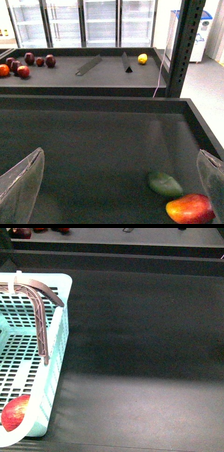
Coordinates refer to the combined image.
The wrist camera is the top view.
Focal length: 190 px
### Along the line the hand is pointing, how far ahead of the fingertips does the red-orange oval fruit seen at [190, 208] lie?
7.4 in

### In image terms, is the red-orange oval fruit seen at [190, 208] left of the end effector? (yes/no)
no

